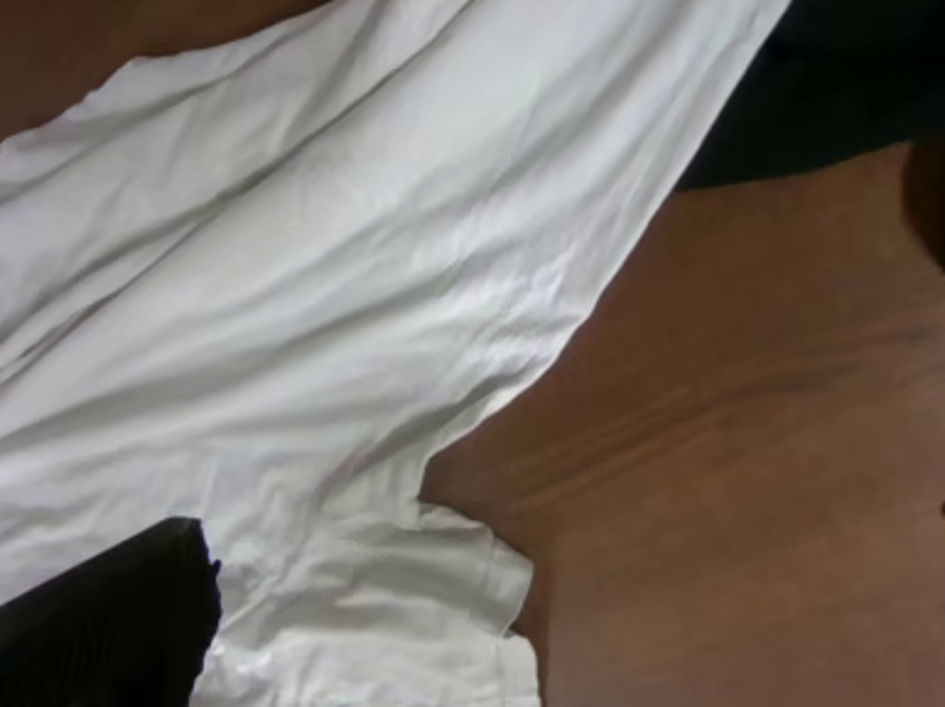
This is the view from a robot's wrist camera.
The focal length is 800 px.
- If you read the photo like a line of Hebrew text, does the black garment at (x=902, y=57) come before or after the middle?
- before
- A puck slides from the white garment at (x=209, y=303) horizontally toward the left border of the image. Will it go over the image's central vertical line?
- no
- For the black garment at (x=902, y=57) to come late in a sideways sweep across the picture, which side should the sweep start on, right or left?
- left
